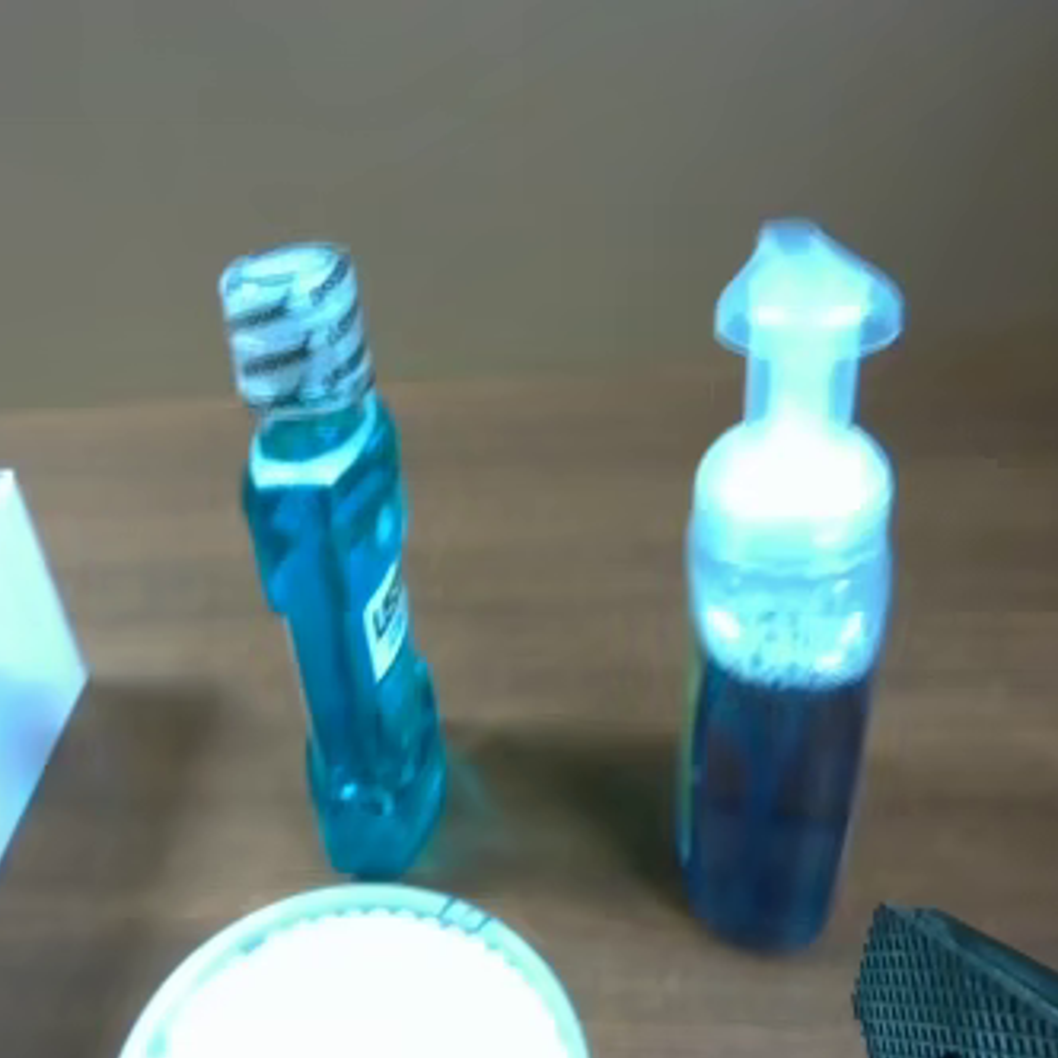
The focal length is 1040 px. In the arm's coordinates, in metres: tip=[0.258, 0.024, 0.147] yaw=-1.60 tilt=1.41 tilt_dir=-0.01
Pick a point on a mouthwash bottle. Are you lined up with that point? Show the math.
Mouthwash bottle: at (326, 505)
Going straight down, the gripper lands: below the image
Error right in the image ≈ -0.020 m
Error up in the image ≈ 0.146 m
Image right, in the arm's axes = (cos(yaw), sin(yaw)) = (cos(-1.60), sin(-1.60)) = (-0.029, -1.000)
Image up, in the arm's axes = (-sin(yaw), cos(yaw)) = (1.000, -0.029)
Move = error right × image right + error up × image up = -0.020 × (-0.029, -1.000) + 0.146 × (1.000, -0.029) = (0.147, 0.016) m
Goal = tip + move = (0.258, 0.024) + (0.147, 0.016) = (0.405, 0.040) m
Distance to move = √(0.147² + 0.016²) = 0.148 m
Lined up (within 0.02 m)? 0.148 ≥ 0.02, so no
